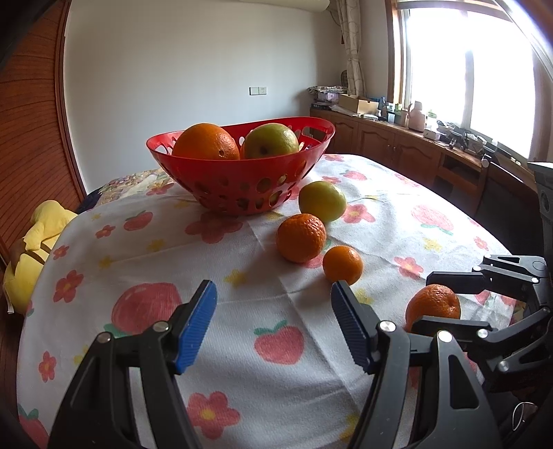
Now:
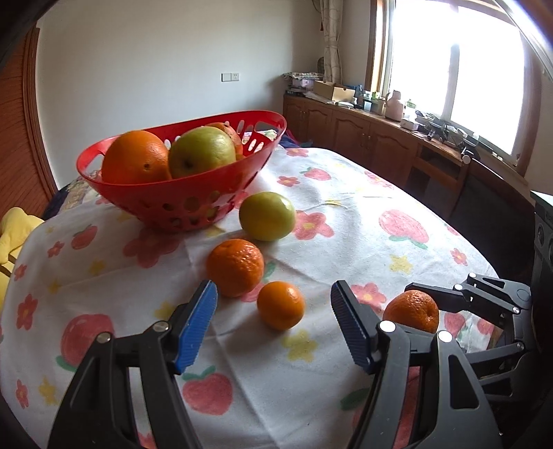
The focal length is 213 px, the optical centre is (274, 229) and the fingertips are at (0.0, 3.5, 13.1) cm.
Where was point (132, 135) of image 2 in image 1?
[204, 126]
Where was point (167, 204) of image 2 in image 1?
[242, 184]
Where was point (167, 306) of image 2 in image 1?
[237, 273]
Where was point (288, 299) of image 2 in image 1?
[350, 258]
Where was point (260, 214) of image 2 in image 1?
[318, 198]
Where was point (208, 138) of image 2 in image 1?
[281, 130]
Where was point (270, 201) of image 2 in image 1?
[326, 187]
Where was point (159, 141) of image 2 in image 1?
[228, 134]
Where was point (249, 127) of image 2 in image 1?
[297, 131]
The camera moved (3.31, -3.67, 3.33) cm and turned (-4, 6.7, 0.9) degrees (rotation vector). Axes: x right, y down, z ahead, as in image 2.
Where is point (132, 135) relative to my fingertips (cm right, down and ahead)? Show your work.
Match in image 1: (204, 126)
Lens distortion: too large to triangulate
Depth ≈ 15.3 cm
Right of the camera ≈ -13.5 cm
Down from the camera ≈ -8.9 cm
From the fingertips = (right, down, depth) − fingertips = (-13.5, -8.9, 15.3) − (0.0, 3.5, 13.1) = (-13.5, -12.4, 2.2) cm
Would the fingertips close on that exact spot? no
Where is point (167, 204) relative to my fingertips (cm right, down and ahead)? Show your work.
Match in image 1: (242, 184)
Lens distortion: too large to triangulate
Depth ≈ 15.5 cm
Right of the camera ≈ -8.6 cm
Down from the camera ≈ -2.0 cm
From the fingertips = (right, down, depth) − fingertips = (-8.6, -2.0, 15.5) − (0.0, 3.5, 13.1) = (-8.6, -5.5, 2.4) cm
Would the fingertips close on that exact spot? no
